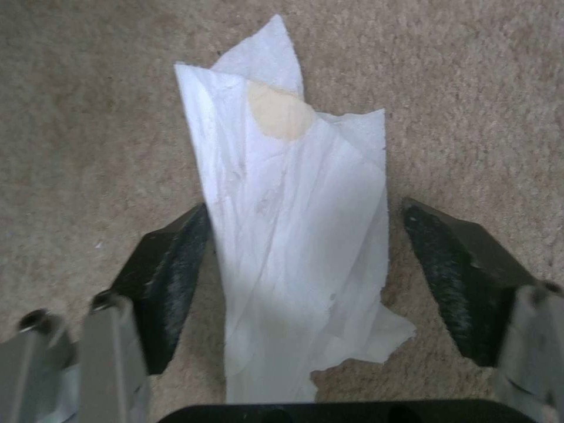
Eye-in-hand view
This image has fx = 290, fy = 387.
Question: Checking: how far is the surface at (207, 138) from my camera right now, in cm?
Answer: Maybe 13.1 cm.

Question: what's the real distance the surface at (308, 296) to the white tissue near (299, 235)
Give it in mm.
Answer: It's about 20 mm.

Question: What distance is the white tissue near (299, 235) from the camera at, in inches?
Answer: It's 5.0 in away.

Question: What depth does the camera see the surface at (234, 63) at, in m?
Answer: Roughly 0.133 m from the viewpoint.

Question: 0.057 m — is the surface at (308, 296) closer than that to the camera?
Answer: no

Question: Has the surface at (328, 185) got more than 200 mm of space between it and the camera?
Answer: no

